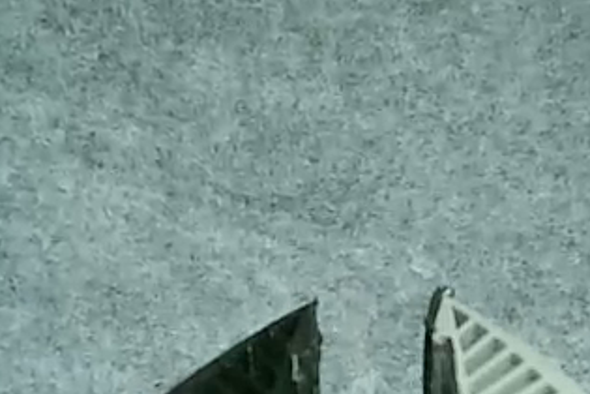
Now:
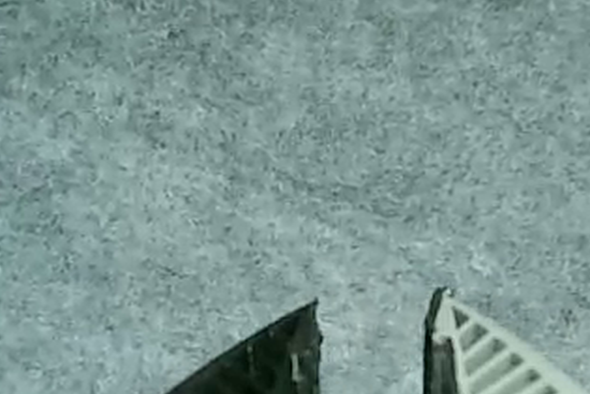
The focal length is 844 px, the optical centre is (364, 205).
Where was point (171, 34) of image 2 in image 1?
[101, 56]
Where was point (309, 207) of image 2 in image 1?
[248, 219]
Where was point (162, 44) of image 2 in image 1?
[93, 65]
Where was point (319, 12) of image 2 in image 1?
[246, 26]
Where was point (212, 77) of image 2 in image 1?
[145, 96]
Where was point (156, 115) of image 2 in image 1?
[91, 136]
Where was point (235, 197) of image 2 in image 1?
[174, 214]
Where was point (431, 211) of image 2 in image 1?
[368, 216]
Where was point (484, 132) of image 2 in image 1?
[415, 136]
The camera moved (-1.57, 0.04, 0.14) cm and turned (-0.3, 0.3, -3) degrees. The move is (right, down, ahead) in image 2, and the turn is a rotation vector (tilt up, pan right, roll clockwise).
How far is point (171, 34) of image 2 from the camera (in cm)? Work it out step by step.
In image 1: (101, 56)
Lens distortion: small
Corrected for the turn = (101, 56) rotated by (0.3, -0.3, 3) degrees = (104, 37)
Shift in x = 104 - 171 = -67 px
Pixels from centre = 104 - 364 = -260 px
Depth = (focal length × move right - pixels from centre × move ahead) / shift = (844 × (-1.57) - (-260) × 0.14) / (-67) = (-1325.08 - (-36.4)) / (-67) = -1288.68 / (-67) = 19.2 cm
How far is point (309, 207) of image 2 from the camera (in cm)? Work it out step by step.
In image 1: (248, 219)
Lens distortion: small
Corrected for the turn = (248, 219) rotated by (0.3, -0.3, 3) degrees = (243, 208)
Shift in x = 243 - 309 = -66 px
Pixels from centre = 243 - 364 = -121 px
Depth = (focal length × move right - pixels from centre × move ahead) / shift = (844 × (-1.57) - (-121) × 0.14) / (-66) = (-1325.08 - (-16.94)) / (-66) = -1308.14 / (-66) = 19.8 cm
